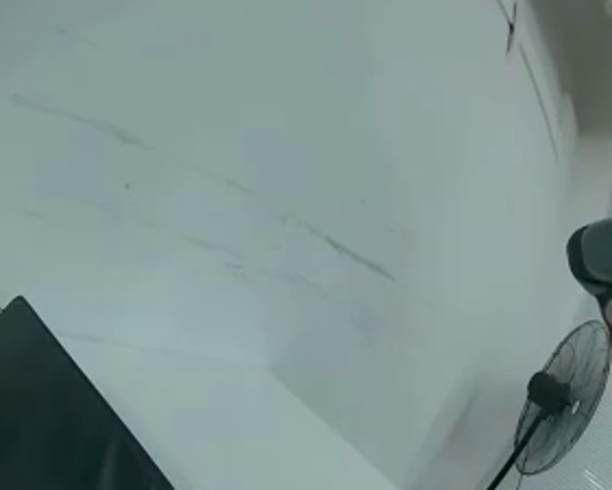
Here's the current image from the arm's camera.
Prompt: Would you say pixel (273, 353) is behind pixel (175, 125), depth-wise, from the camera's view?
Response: Yes

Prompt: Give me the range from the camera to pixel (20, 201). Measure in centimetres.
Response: That's 32.9 cm.

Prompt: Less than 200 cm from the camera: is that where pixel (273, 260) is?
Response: Yes

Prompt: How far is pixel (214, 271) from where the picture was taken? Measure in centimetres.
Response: It's roughly 55.3 cm from the lens.

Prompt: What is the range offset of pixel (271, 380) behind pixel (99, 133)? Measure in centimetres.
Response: 24.9 cm farther.

